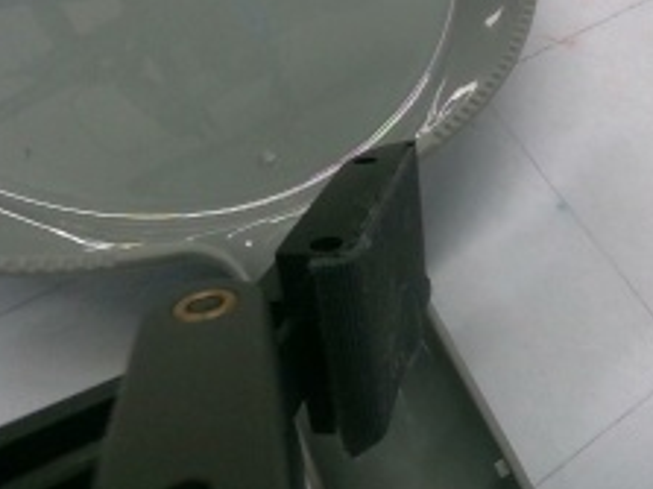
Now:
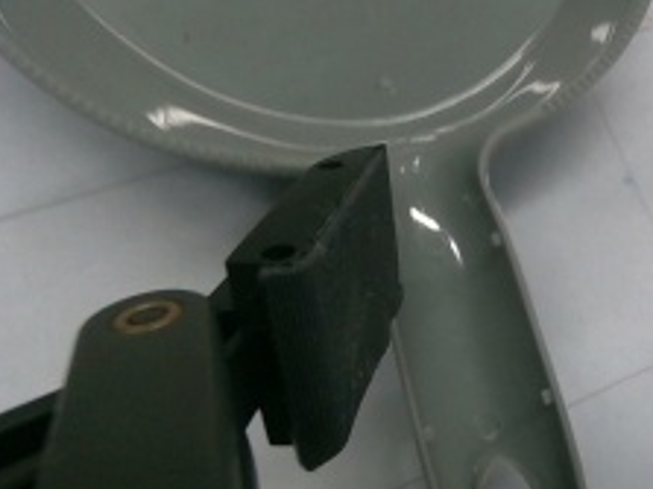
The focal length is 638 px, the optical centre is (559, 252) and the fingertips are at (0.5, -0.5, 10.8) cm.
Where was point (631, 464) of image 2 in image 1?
out of view
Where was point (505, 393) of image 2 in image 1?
[455, 478]
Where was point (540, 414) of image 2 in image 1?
out of view
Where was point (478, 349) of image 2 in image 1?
[417, 431]
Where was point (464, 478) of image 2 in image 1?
out of view
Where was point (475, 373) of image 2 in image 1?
[418, 460]
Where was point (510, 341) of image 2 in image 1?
[454, 411]
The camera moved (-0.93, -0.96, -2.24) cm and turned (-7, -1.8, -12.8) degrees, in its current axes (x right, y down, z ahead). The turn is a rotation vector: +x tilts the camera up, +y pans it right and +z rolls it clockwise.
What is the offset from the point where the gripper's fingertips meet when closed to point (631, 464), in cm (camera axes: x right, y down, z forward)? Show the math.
Same point in image 1: out of view, so can't triangulate
Estimated depth ≈ 16.2 cm
Right of the camera = (x − centre x) × depth ÷ focal length = (631 − 559) × 16.2 ÷ 638 = 1.8 cm
Down from the camera = (y − centre y) × depth ÷ focal length = (464 − 252) × 16.2 ÷ 638 = 5.4 cm
Offset = (right, down, depth) − fingertips = (1.8, 5.4, 16.2) − (0.5, -0.5, 10.8) = (1.3, 5.9, 5.4) cm
If I closed now, would that point be between the fingertips? no
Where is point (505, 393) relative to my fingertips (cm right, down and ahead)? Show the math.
Same point in image 1: (455, 478)
Lens distortion: small
With the camera's turn undone = (455, 478) rotated by (7, 1.8, 12.8) degrees = (441, 368)
Parallax in x = 441 − 505 = -64 px
Pixels from centre = 441 − 559 = -118 px
Depth = (focal length × move right − pixels from centre × move ahead) ÷ parallax = (638 × (-0.93) − (-118) × (-2.24)) ÷ (-64) = (-593.34 − 264.32) ÷ (-64) = -857.66 ÷ (-64) = 13.4 cm
Right of the camera = (x − centre x) × depth ÷ focal length = (505 − 559) × 13.4 ÷ 638 = -1.1 cm
Down from the camera = (y − centre y) × depth ÷ focal length = (393 − 252) × 13.4 ÷ 638 = 3.0 cm
Offset = (right, down, depth) − fingertips = (-1.1, 3.0, 13.4) − (0.5, -0.5, 10.8) = (-1.6, 3.5, 2.6) cm
If I closed now, would that point be between the fingertips? no
